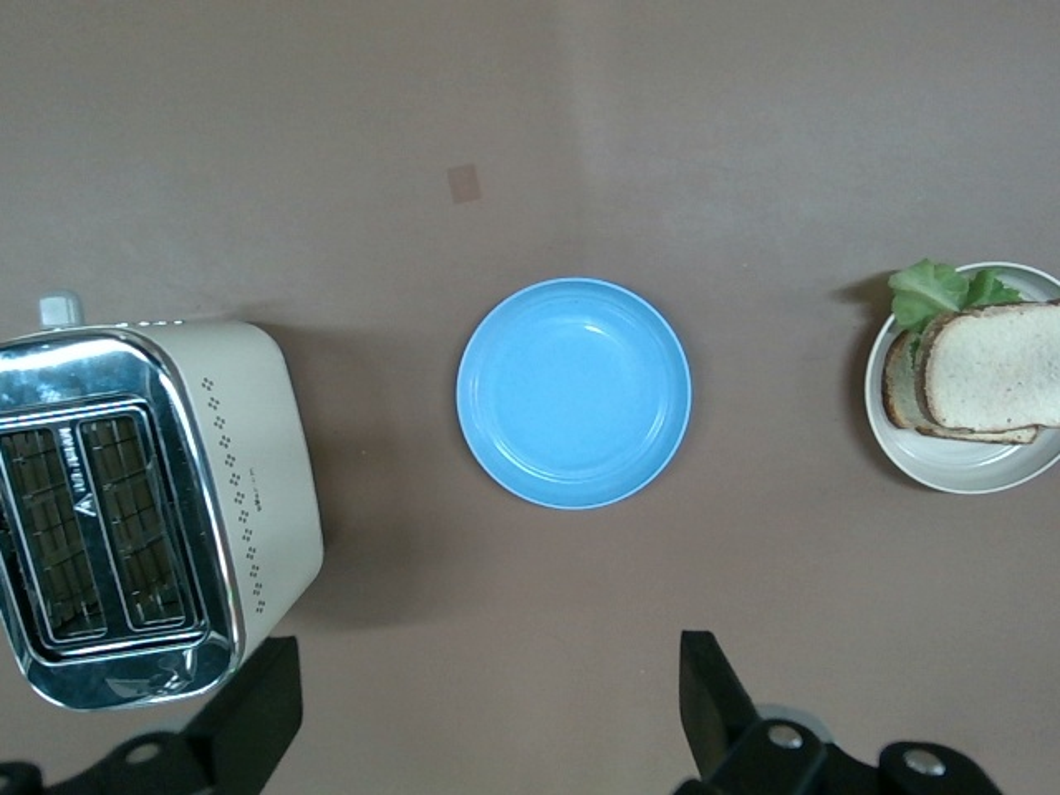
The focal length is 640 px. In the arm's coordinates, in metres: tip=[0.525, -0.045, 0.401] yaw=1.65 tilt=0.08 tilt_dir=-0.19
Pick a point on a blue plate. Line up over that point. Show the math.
Blue plate: at (572, 381)
Going straight down, the gripper lands at: (534, 399)
Gap right in the picture ≈ 0.033 m
Gap up in the picture ≈ 0.014 m
Picture right, in the arm's axes = (cos(yaw), sin(yaw)) = (cos(1.65), sin(1.65)) = (-0.079, 0.997)
Picture up, in the arm's axes = (-sin(yaw), cos(yaw)) = (-0.997, -0.079)
Move = gap right × picture right + gap up × picture up = 0.033 × (-0.079, 0.997) + 0.014 × (-0.997, -0.079) = (-0.017, 0.032) m
Target = tip + move = (0.525, -0.045) + (-0.017, 0.032) = (0.508, -0.013) m
Length of the move = √((-0.017)² + 0.032²) = 0.036 m
Lined up before moving (within 0.02 m)? 0.036 ≥ 0.02, so no
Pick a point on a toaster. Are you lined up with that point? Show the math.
Toaster: at (159, 520)
Going straight down, the gripper lands at: (534, 399)
Gap right in the picture ≈ -0.232 m
Gap up in the picture ≈ -0.047 m
Picture right, in the arm's axes = (cos(yaw), sin(yaw)) = (cos(1.65), sin(1.65)) = (-0.079, 0.997)
Picture up, in the arm's axes = (-sin(yaw), cos(yaw)) = (-0.997, -0.079)
Move = gap right × picture right + gap up × picture up = -0.232 × (-0.079, 0.997) + (-0.047) × (-0.997, -0.079) = (0.065, -0.228) m
Target = tip + move = (0.525, -0.045) + (0.065, -0.228) = (0.590, -0.273) m
Length of the move = √(0.065² + (-0.228)²) = 0.237 m
Lined up (within 0.02 m)? 0.237 ≥ 0.02, so no
